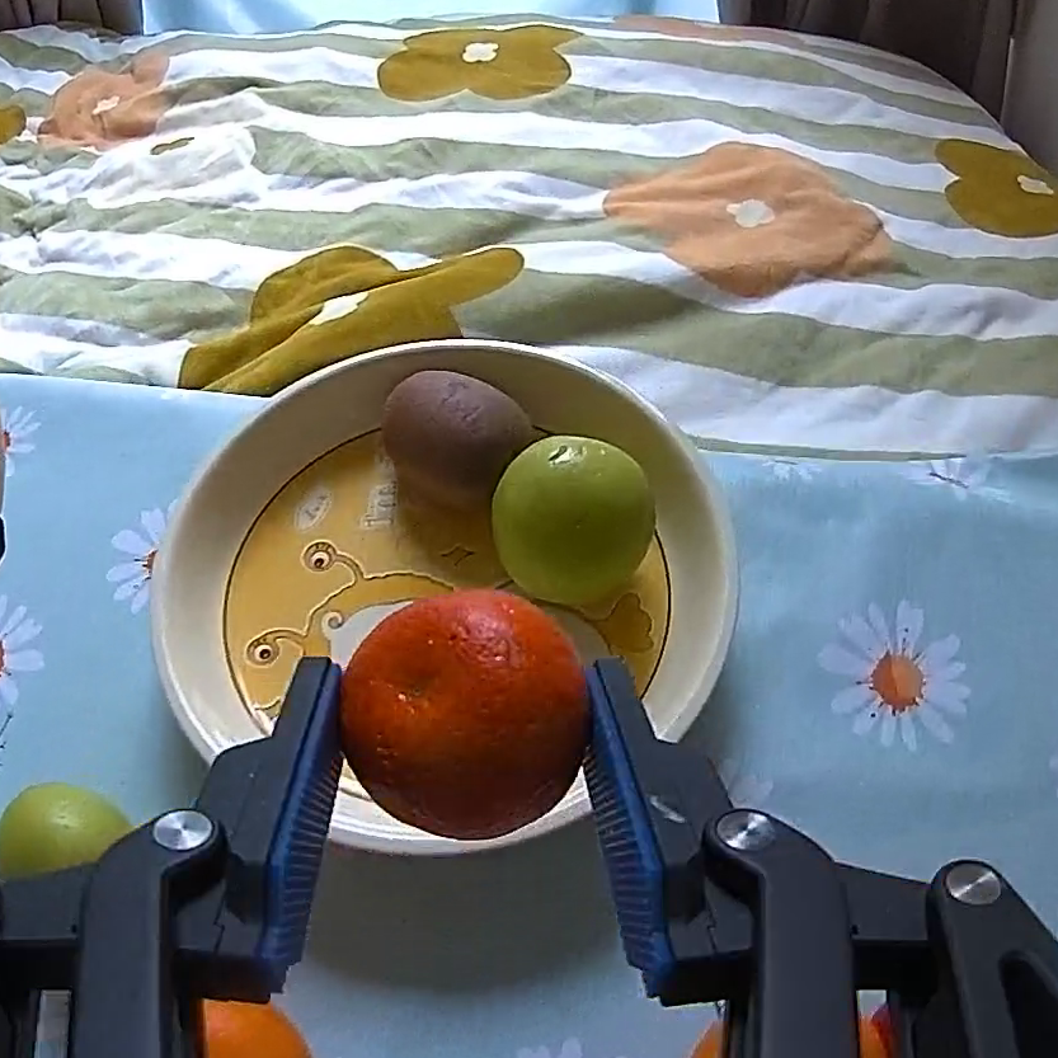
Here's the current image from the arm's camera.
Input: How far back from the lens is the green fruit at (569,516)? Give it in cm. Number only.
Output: 24.0
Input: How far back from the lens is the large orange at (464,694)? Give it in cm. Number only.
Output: 9.8
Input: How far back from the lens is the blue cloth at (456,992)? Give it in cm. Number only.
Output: 20.0
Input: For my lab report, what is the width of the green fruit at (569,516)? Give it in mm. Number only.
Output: 53
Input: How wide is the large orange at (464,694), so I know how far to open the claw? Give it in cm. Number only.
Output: 3.4
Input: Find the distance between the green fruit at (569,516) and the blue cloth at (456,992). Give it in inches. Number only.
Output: 6.0
